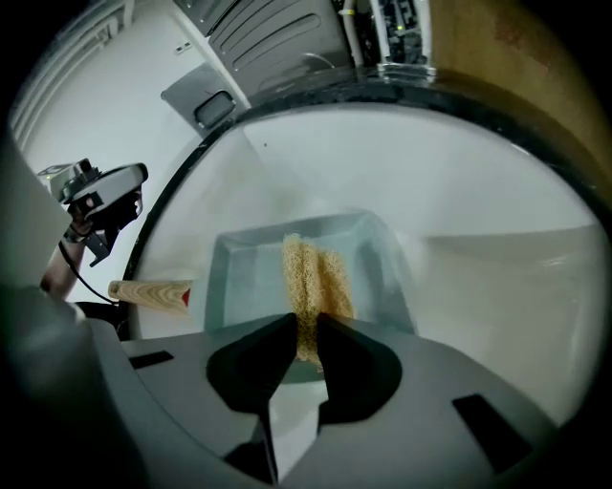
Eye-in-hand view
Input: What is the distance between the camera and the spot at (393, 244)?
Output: The estimated depth of the spot at (393, 244) from the camera is 154 mm.
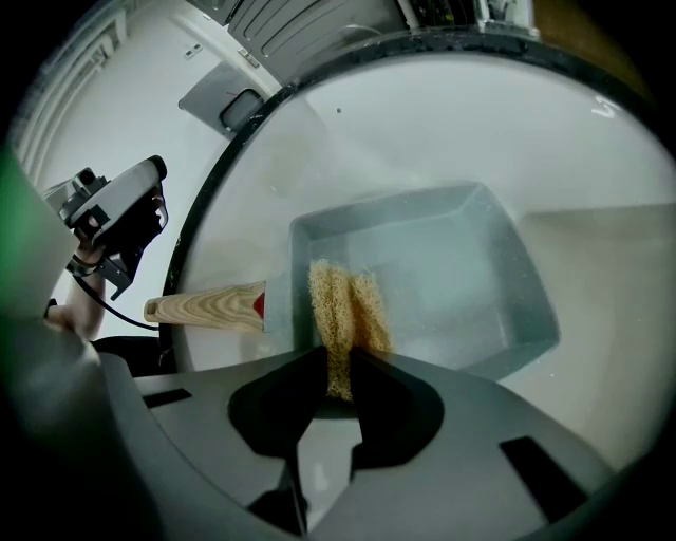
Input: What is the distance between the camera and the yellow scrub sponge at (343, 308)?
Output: The estimated depth of the yellow scrub sponge at (343, 308) from the camera is 107 mm.
